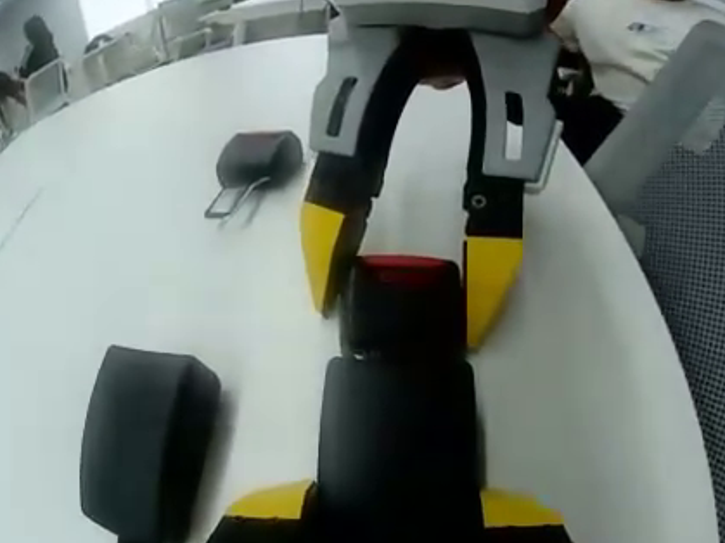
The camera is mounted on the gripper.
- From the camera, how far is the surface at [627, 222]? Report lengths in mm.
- Approx. 229 mm
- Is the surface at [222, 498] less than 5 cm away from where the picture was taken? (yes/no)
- No
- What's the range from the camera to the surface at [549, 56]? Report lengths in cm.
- Approx. 11 cm
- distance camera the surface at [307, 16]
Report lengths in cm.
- Approx. 217 cm
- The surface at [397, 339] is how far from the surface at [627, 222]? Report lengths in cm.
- Approx. 22 cm
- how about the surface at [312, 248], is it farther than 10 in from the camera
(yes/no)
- No
